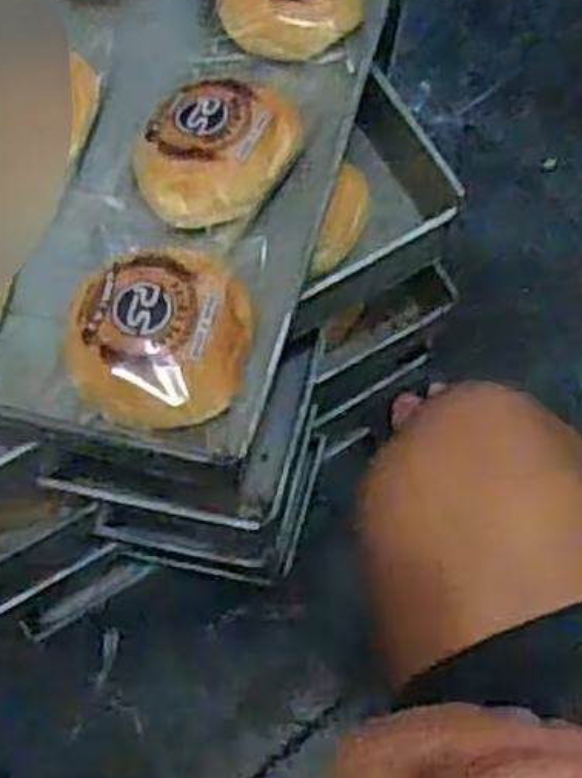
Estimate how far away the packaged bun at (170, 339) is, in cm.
52.4
